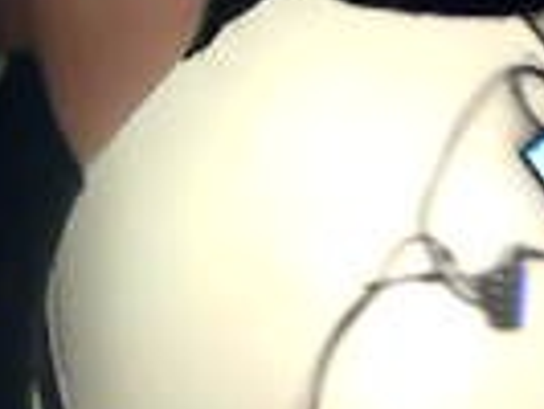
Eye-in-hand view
- How far does point 513,182 lie from the point of view of this shot? Tell me briefly.
- Maybe 12.8 inches.
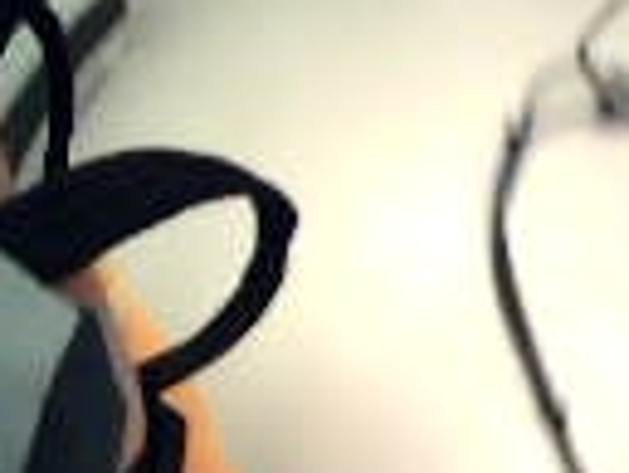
- How far does point 548,382 lie from the point of view of this shot? Tell me briefly.
- Maybe 5.8 inches.
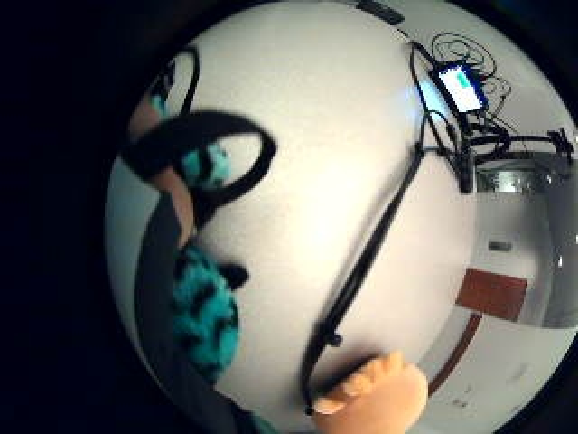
- How far does point 403,255 lie from the point of view of this shot? Tell me briefly.
- Maybe 4.6 inches.
